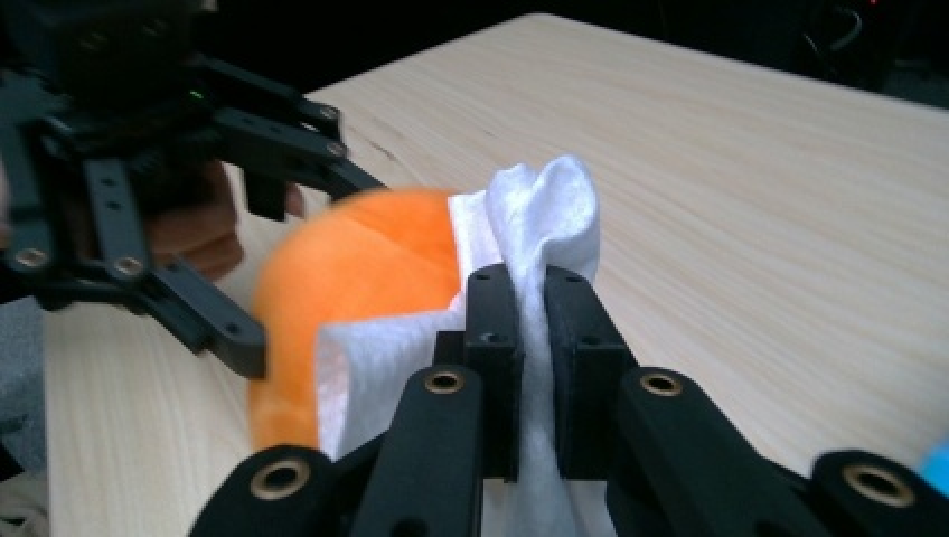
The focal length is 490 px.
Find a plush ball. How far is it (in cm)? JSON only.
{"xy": [363, 265], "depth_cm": 12.3}
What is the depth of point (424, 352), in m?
0.102
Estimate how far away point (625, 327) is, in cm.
25.1
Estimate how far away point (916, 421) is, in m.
0.199
